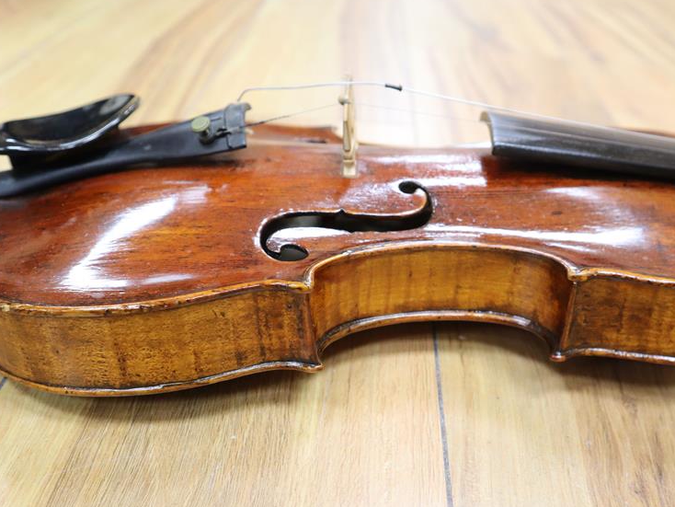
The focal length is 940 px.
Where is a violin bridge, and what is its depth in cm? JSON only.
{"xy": [348, 132], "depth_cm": 37.2}
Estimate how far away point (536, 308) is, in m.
0.372
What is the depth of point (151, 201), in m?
0.355
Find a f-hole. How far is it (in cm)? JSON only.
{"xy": [343, 224], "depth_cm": 36.3}
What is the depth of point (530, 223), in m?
0.369
